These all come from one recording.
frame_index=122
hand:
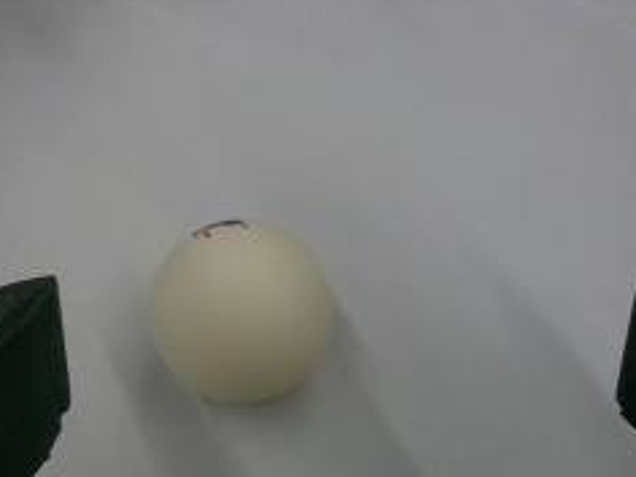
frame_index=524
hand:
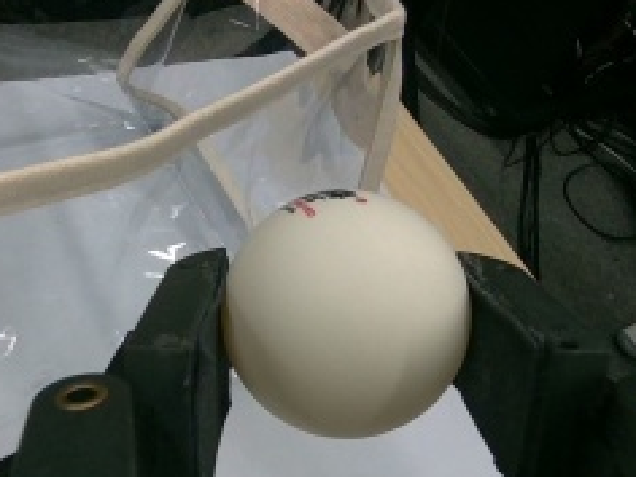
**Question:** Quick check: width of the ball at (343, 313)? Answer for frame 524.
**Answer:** A grasp on the ball at (343, 313) requires a jaw opening of about 3.6 cm.

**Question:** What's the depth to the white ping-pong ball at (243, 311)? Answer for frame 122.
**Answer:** The white ping-pong ball at (243, 311) appears at a camera distance of 11.3 cm.

